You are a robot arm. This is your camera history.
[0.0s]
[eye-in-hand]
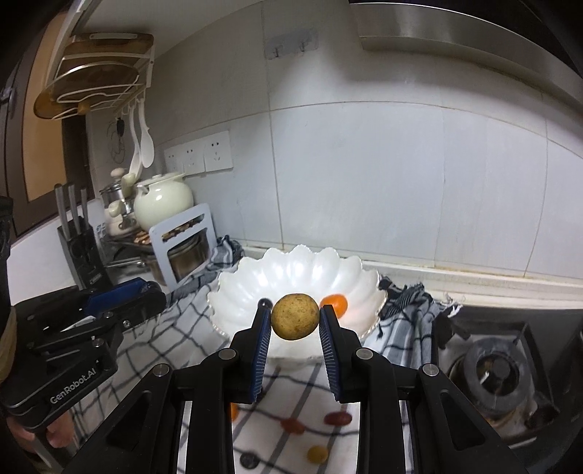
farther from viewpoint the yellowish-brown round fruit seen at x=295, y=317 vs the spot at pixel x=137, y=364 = the spot at pixel x=137, y=364
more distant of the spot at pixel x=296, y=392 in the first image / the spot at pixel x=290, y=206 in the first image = the spot at pixel x=290, y=206 in the first image
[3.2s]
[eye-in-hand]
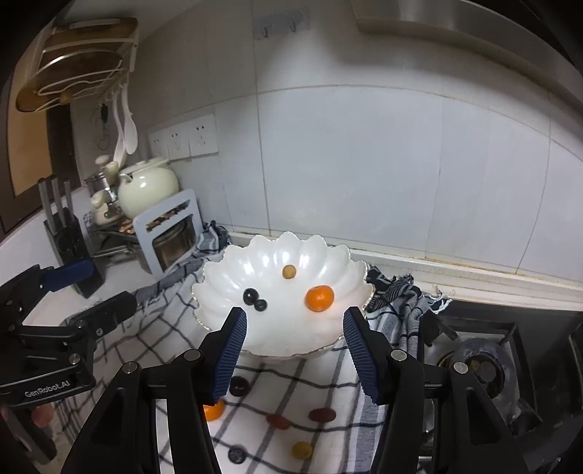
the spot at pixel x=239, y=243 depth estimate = 53.6 centimetres
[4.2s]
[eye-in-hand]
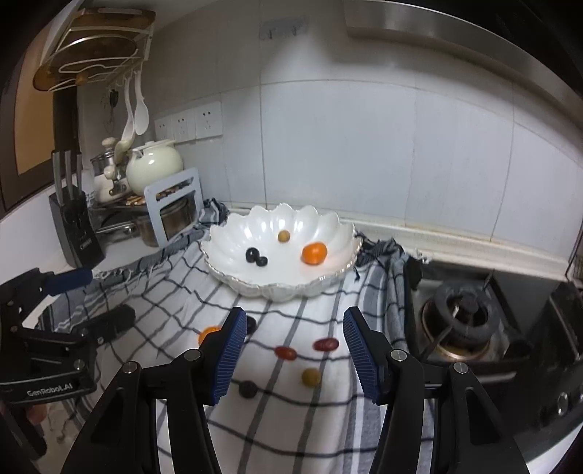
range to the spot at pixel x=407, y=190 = 43.6 centimetres
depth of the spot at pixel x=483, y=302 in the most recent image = 25.0 centimetres
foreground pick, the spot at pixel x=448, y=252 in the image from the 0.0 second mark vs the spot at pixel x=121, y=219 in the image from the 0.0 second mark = the spot at pixel x=448, y=252 in the image from the 0.0 second mark
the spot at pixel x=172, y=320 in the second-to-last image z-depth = 35.5 centimetres
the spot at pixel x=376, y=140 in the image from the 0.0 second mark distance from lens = 34.6 centimetres
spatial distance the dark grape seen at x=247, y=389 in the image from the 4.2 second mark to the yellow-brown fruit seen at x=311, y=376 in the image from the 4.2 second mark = 7.3 centimetres
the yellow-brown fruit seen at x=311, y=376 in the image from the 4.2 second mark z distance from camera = 22.3 centimetres
